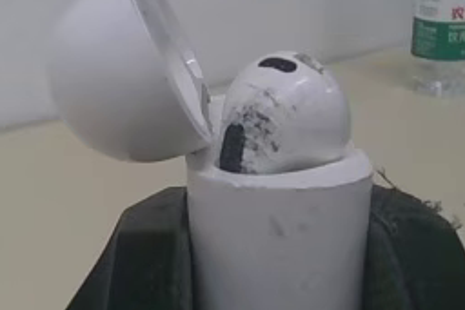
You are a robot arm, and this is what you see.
If you listed the objects in the order a Hebrew reader scans a line, which comes last, the earbud at pixel 287,111 or the lid?
the lid
If the column index for the lid were accidentally copied from the earbud at pixel 287,111, would it be too small or too large, with columns numbered left to right?
too large
